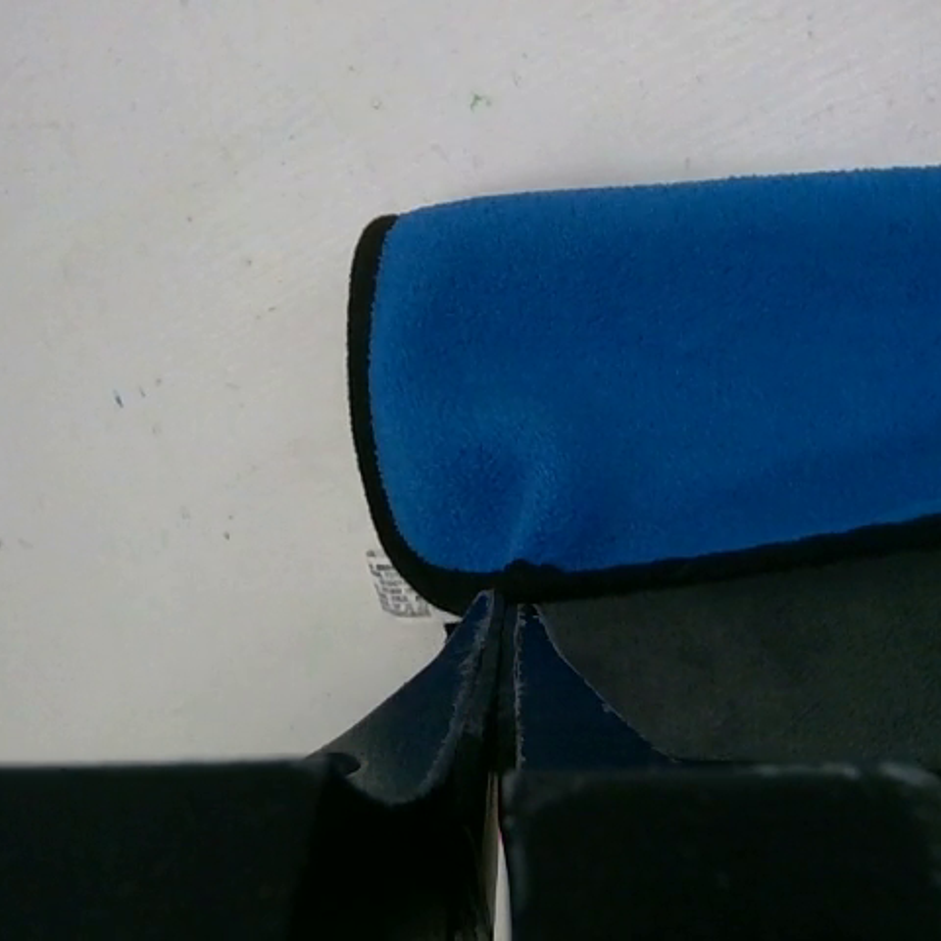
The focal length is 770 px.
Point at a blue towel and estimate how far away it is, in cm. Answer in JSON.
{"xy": [630, 387], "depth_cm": 18.2}
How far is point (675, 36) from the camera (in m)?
0.207
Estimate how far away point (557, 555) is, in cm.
18.0
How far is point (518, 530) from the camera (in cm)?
18.1
